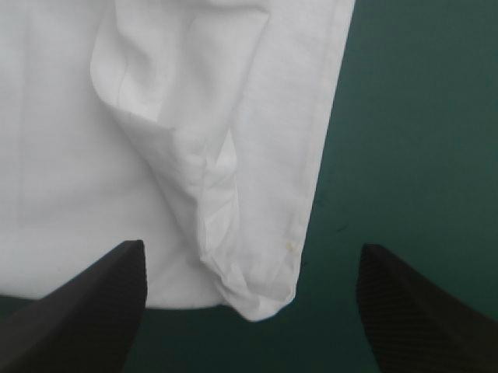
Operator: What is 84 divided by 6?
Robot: 14
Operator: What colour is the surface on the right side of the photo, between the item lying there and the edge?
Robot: Dark green
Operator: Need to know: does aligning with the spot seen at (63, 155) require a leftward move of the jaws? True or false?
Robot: true
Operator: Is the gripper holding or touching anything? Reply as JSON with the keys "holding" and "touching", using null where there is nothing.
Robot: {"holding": null, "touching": null}
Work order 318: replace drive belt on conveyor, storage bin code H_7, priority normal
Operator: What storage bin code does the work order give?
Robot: H_7
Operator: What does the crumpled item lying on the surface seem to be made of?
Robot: Fabric
